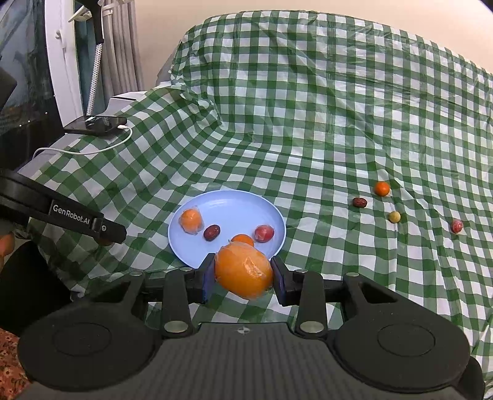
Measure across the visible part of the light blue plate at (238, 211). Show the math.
True size ≈ 19.8 cm
Opposite edges: (168, 234), (283, 220)
Size in pixels = √((283 - 168)² + (234 - 220)²) = 116 px
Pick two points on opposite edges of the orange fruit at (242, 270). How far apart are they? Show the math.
True size ≈ 2.8 cm
Opposite edges: (228, 290), (257, 250)
Size in pixels = √((257 - 228)² + (290 - 250)²) = 49 px
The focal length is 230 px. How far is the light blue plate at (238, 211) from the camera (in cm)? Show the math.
Depth = focal length × true size / size in pixels = 230 × 19.8 / 116 = 39.3 cm
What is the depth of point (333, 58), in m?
0.53
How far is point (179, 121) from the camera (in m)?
0.56
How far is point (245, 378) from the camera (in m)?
0.04
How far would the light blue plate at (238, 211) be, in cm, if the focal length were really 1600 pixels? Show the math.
Depth = focal length × true size / size in pixels = 1600 × 19.8 / 116 = 273.1 cm
